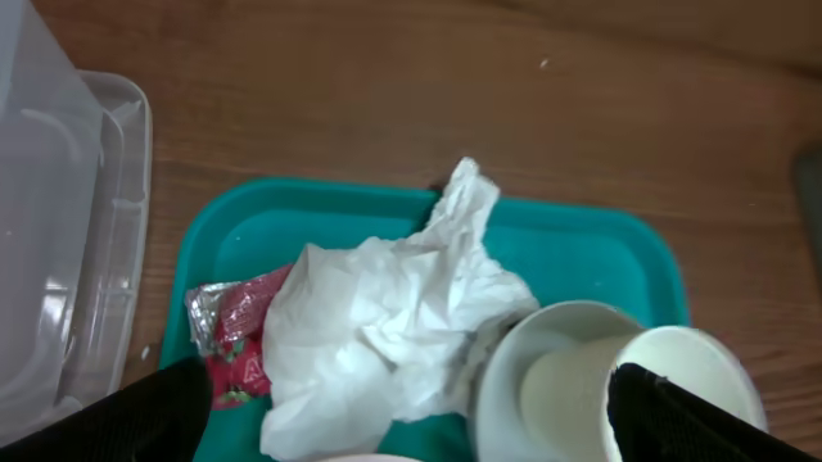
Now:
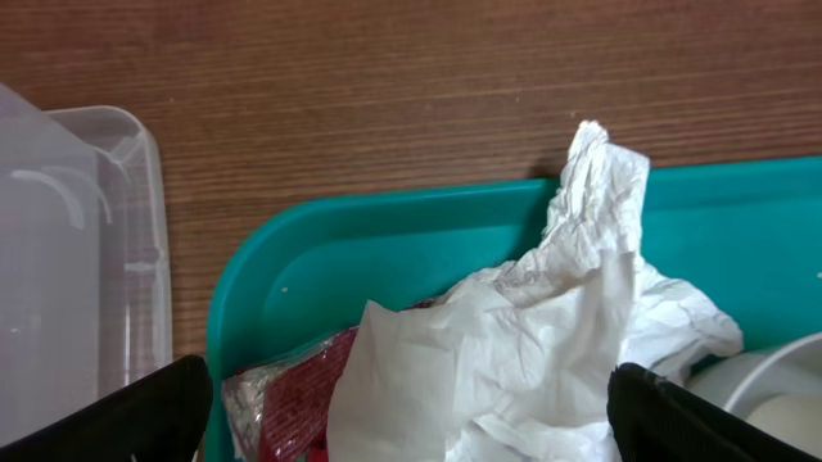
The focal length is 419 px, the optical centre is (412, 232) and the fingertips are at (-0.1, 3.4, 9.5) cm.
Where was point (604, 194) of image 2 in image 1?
[467, 205]
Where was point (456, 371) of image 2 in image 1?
[356, 290]
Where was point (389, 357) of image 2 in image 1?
[316, 274]
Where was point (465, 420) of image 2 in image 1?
[356, 325]
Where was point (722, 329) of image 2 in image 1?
[530, 306]
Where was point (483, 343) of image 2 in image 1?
[375, 277]
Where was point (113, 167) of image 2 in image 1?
[112, 124]
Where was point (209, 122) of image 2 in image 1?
[196, 106]
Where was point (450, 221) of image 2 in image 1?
[368, 209]
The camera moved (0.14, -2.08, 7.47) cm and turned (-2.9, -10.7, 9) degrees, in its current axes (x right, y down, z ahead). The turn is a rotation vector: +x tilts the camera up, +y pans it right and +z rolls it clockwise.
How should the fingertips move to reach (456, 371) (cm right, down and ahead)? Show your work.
Match in image 1: (356, 290)
Lens distortion: small
Corrected for the turn = (356, 290) rotated by (2.9, 10.7, -9) degrees = (442, 270)
Parallax in y = 270 - 371 = -101 px
Pixels from centre = 270 - 232 = 38 px
Depth = (focal length * move down - pixels from centre * move ahead) / parallax = (419 * (-2.08) - 38 * 7.47) / (-101) = (-871.52 - 283.86) / (-101) = -1155.38 / (-101) = 11.4 cm
Right of the camera = (x - centre x) * depth / focal length = (456 - 412) * 11.4 / 419 = 1.2 cm
Down from the camera = (y - centre y) * depth / focal length = (371 - 232) * 11.4 / 419 = 3.8 cm
Offset = (right, down, depth) - fingertips = (1.2, 3.8, 11.4) - (-0.1, 3.4, 9.5) = (1.3, 0.4, 1.9) cm
Between the fingers? no
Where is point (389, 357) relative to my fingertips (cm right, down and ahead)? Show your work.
Match in image 1: (316, 274)
Lens distortion: small
Corrected for the turn = (316, 274) rotated by (2.9, 10.7, -9) degrees = (402, 260)
Parallax in y = 260 - 357 = -97 px
Pixels from centre = 260 - 232 = 28 px
Depth = (focal length * move down - pixels from centre * move ahead) / parallax = (419 * (-2.08) - 28 * 7.47) / (-97) = (-871.52 - 209.16) / (-97) = -1080.68 / (-97) = 11.1 cm
Right of the camera = (x - centre x) * depth / focal length = (389 - 412) * 11.1 / 419 = -0.6 cm
Down from the camera = (y - centre y) * depth / focal length = (357 - 232) * 11.1 / 419 = 3.3 cm
Offset = (right, down, depth) - fingertips = (-0.6, 3.3, 11.1) - (-0.1, 3.4, 9.5) = (-0.5, -0.1, 1.6) cm
Between the fingers? maybe
